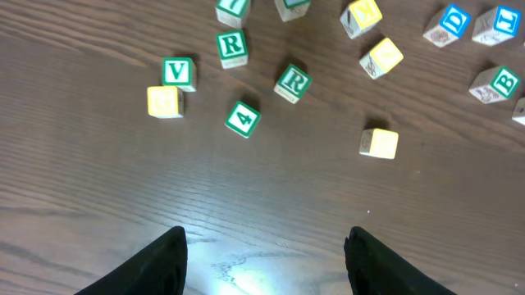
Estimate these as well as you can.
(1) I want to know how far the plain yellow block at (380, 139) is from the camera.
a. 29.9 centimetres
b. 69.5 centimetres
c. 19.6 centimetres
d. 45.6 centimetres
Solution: a. 29.9 centimetres
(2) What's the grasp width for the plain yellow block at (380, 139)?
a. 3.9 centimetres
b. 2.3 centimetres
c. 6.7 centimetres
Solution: a. 3.9 centimetres
